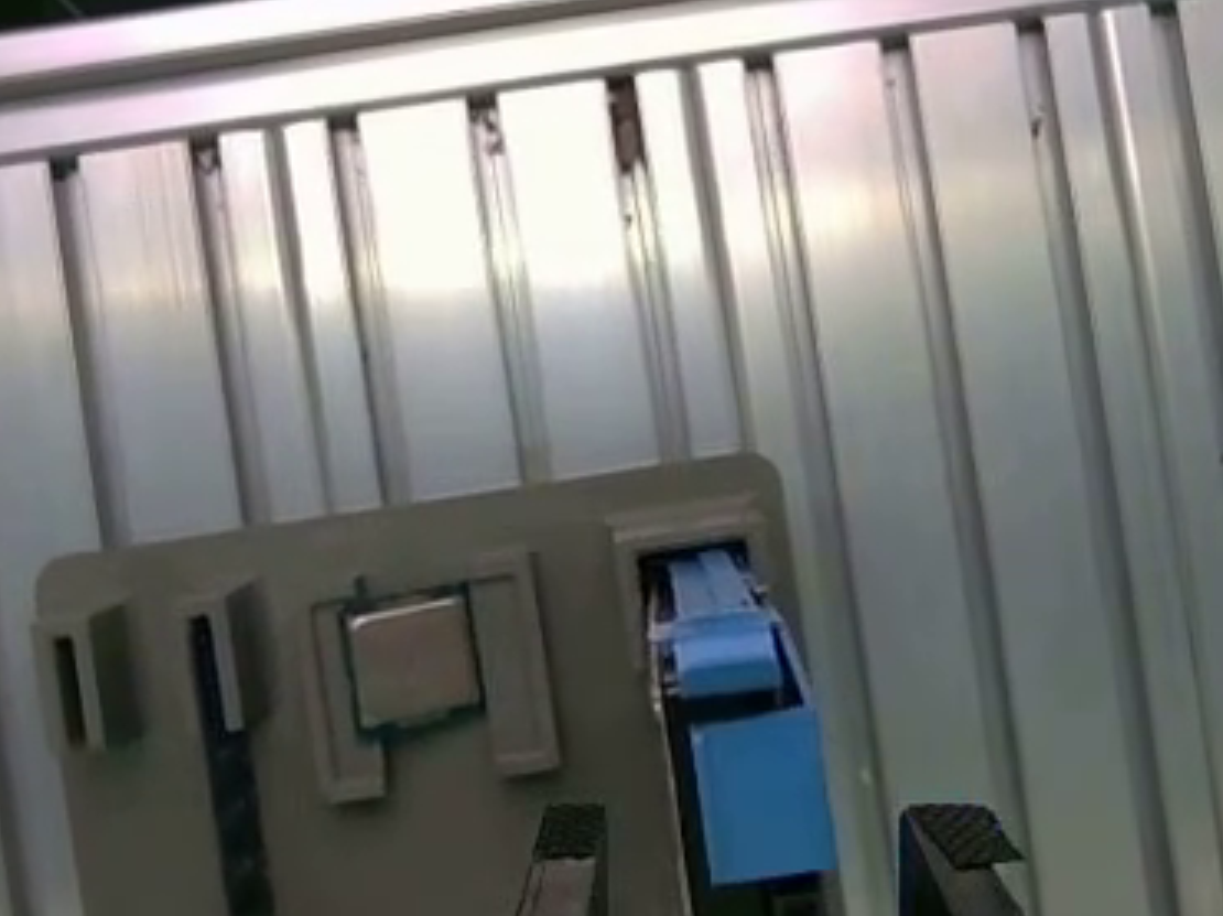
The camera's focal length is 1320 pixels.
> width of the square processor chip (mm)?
Approximately 32 mm.
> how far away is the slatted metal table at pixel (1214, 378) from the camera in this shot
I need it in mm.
Approximately 383 mm.
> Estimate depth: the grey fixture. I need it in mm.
Approximately 357 mm.
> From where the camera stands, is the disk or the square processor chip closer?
The disk.
